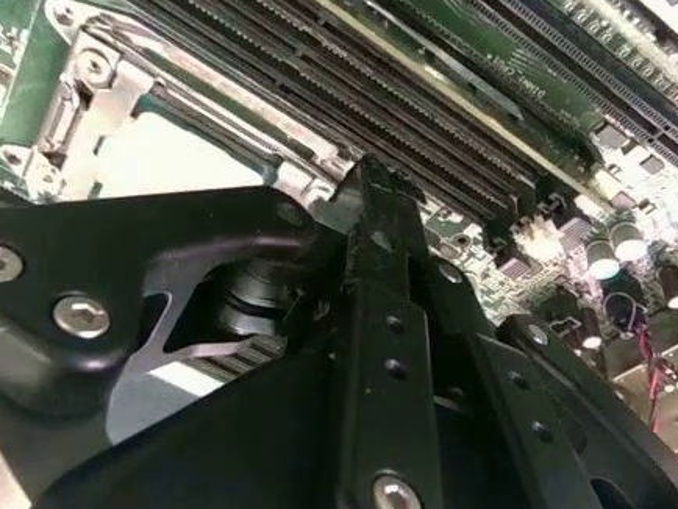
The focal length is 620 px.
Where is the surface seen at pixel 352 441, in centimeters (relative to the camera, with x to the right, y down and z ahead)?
(0.1, 2.0, 6.8)

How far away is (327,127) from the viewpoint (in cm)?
16.5

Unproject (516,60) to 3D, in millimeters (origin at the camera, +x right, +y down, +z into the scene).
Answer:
(42, -47, 147)

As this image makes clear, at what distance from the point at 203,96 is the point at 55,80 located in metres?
0.04

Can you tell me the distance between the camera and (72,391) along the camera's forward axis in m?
0.07

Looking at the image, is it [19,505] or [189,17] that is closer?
[19,505]

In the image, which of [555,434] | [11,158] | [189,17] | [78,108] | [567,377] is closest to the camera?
[555,434]

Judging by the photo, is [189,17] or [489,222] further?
[489,222]

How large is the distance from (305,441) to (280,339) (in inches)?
1.58

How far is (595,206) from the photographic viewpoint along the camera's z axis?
154 mm

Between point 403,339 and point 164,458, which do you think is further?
point 403,339

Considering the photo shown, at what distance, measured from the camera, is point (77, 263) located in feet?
0.25

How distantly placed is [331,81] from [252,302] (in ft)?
0.23

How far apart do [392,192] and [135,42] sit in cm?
7.5

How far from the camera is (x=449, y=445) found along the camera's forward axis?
0.276ft

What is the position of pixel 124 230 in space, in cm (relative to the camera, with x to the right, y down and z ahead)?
(-3.0, -0.3, 8.5)

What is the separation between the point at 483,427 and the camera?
8.6 cm

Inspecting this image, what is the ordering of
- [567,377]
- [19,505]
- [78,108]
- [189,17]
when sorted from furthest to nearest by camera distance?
[78,108], [189,17], [567,377], [19,505]

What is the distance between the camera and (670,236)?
0.18m

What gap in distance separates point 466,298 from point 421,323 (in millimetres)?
25

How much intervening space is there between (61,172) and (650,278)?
0.18 meters

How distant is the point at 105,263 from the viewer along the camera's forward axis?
3.08 inches

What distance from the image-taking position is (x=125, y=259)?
8.1 cm
